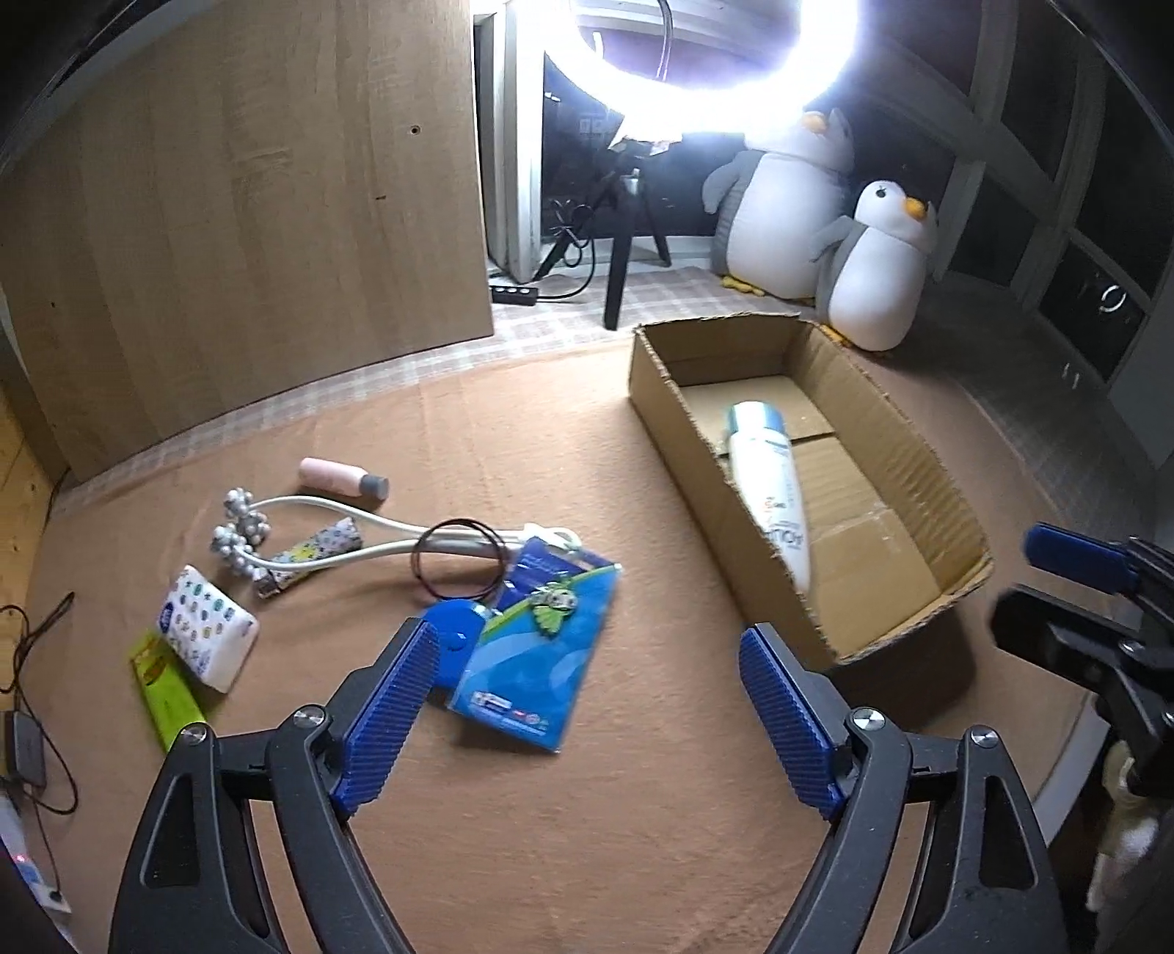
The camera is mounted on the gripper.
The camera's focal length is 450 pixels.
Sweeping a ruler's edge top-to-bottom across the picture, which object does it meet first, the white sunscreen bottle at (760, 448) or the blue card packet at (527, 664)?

the white sunscreen bottle

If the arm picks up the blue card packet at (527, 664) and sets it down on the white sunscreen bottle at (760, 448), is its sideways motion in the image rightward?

yes

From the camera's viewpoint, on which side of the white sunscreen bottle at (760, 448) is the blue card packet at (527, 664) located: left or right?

left

